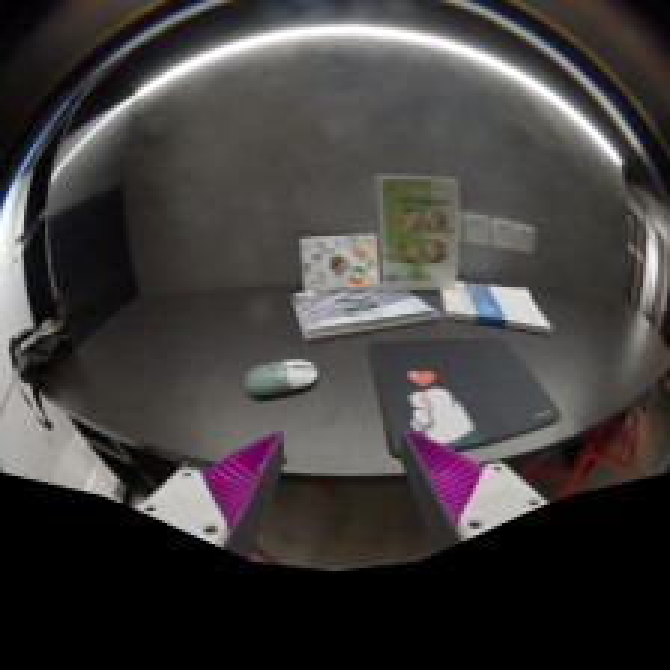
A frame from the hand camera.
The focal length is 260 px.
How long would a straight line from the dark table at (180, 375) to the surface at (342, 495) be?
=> about 108.7 cm
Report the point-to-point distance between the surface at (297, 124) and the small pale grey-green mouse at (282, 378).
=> about 67.6 cm
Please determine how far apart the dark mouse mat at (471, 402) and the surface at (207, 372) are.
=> about 42.8 cm
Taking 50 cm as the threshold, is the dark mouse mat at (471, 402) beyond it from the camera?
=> no
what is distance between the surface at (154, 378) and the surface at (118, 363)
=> about 15.6 cm
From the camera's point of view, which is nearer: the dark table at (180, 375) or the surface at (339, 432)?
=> the surface at (339, 432)
